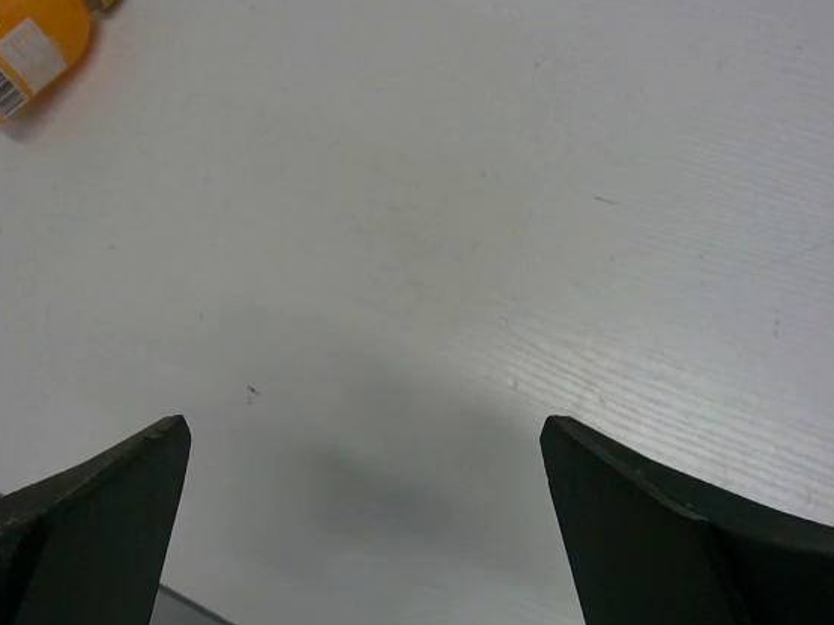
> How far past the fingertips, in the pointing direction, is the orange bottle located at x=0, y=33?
roughly 10.2 inches
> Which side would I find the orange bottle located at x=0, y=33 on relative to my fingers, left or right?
left
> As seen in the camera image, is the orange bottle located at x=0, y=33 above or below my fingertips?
above
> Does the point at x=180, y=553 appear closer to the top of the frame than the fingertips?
no
